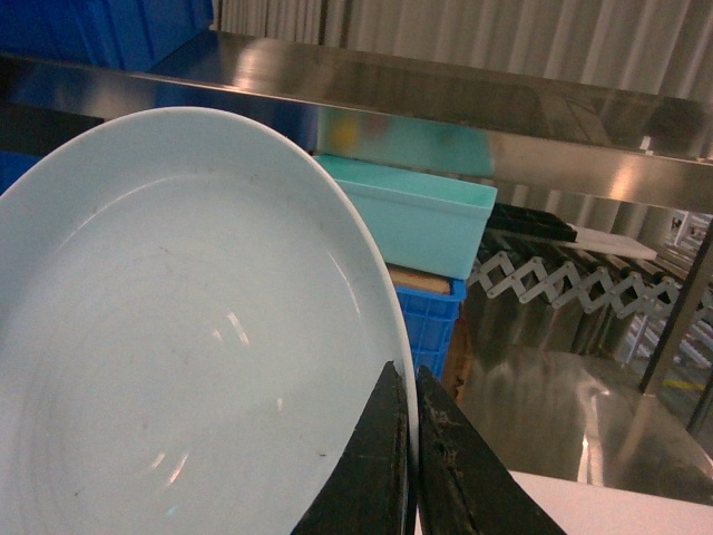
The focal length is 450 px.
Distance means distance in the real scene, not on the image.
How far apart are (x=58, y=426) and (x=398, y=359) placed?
11.4 cm

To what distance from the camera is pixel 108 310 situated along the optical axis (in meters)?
0.144

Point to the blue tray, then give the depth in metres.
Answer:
(428, 324), 0.584 metres

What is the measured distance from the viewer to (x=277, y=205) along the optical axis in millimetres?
126

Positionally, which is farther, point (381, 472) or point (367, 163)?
point (367, 163)

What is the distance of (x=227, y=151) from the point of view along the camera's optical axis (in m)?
0.127

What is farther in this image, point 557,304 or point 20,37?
point 557,304

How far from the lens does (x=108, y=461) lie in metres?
0.129

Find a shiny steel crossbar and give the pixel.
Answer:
[502, 122]

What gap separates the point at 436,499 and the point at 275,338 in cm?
6.4

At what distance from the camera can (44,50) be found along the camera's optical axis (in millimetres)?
766

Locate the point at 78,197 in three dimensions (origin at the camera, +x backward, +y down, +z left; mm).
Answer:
(-146, -26, 93)

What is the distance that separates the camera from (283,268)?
0.411 feet

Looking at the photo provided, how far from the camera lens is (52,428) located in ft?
0.447

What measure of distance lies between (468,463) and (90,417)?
0.120 m

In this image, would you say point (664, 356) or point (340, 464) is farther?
point (664, 356)

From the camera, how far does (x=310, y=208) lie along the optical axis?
0.118m

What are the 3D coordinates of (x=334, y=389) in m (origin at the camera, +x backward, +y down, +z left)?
(-0.110, 0.028, 0.007)

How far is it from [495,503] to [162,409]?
0.338ft
